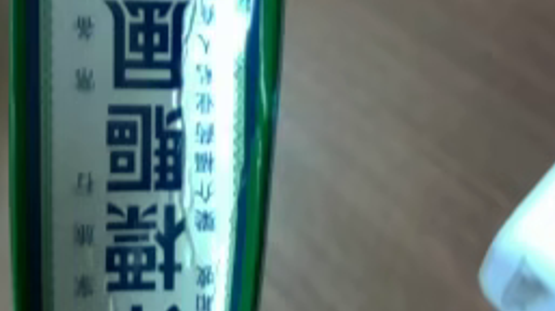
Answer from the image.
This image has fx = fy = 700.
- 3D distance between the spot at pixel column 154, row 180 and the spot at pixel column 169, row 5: 2 cm
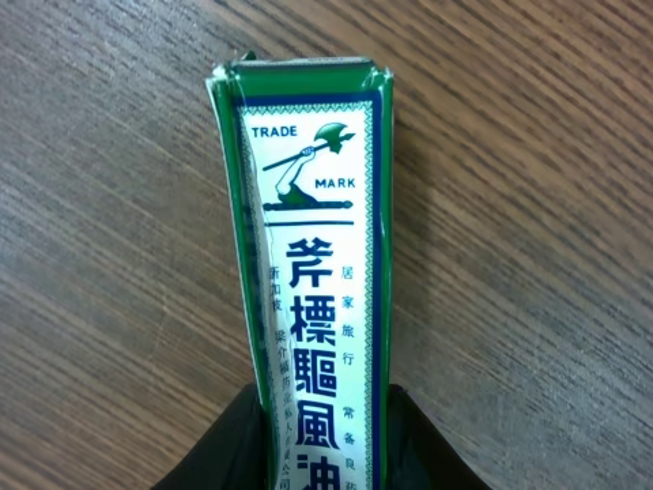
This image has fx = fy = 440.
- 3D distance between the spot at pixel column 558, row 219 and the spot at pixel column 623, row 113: 3 cm
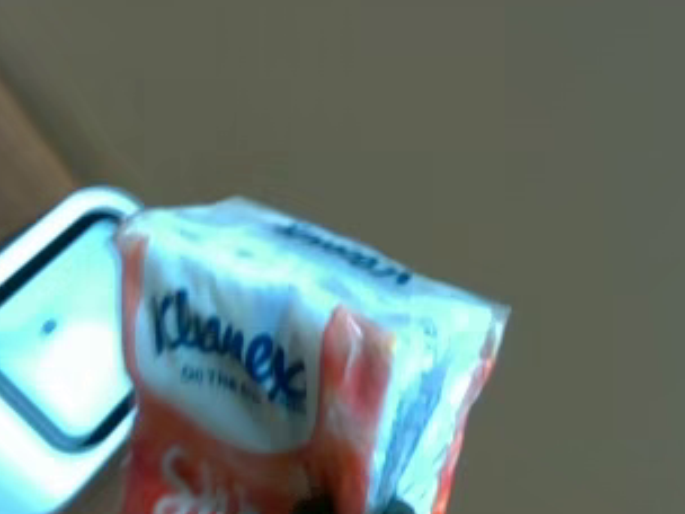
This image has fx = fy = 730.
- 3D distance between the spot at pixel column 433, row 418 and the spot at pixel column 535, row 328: 28 cm
